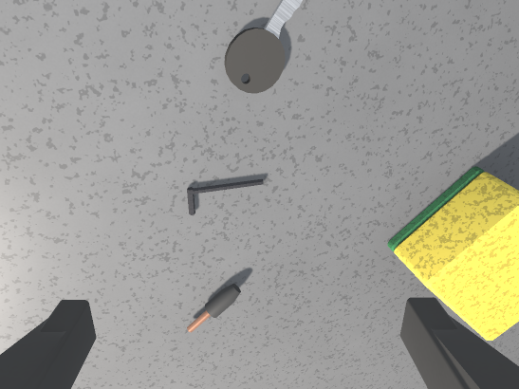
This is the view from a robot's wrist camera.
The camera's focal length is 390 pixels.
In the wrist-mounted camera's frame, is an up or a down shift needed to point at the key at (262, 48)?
Up
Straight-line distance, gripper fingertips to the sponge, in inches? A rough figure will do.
Approx. 6 inches
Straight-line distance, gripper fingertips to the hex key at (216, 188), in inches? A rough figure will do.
Approx. 4 inches
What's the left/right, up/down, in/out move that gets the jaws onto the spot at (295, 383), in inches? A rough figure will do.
Right 2 inches, then down 7 inches, then forward 5 inches
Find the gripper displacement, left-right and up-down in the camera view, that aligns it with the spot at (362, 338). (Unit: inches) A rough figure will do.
Right 3 inches, then down 5 inches
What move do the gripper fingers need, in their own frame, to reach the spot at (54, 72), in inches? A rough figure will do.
Left 3 inches, then up 2 inches, then forward 3 inches
